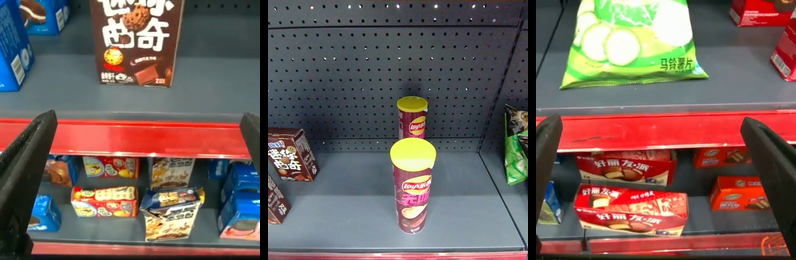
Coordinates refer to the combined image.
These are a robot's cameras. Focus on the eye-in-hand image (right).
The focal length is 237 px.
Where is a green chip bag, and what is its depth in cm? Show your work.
Location: (630, 39)
Endpoints: (573, 44), (692, 36)
Size in the image = √((692 − 573)² + (44 − 36)²) = 119 px
Actual size ≈ 13.2 cm
Distance from the camera = focal length × actual size / size in the image = 237 × 13.2 / 119 = 26.3 cm
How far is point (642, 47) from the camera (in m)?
0.256
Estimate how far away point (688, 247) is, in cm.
59.6
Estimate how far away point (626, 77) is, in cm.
27.5
